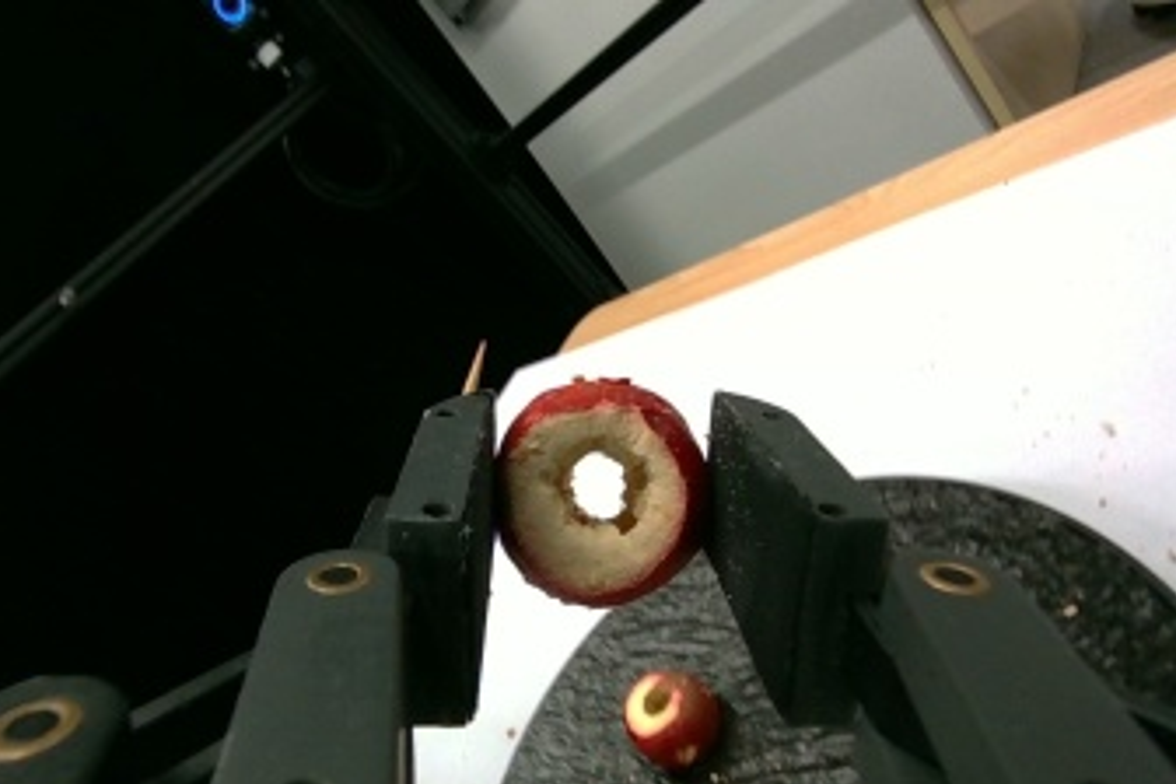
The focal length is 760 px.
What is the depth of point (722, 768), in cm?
22.4
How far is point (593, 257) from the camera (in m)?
1.805
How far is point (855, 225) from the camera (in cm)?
44.6
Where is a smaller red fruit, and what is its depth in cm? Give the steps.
Position in the image: (670, 719)
Edges: (635, 680), (704, 750)
Apparent span = √((704 − 635)² + (750 − 680)²) = 98 px
Actual span ≈ 3.0 cm
Distance = focal length × actual span ÷ apparent span = 760 × 3.0 ÷ 98 = 23.3 cm
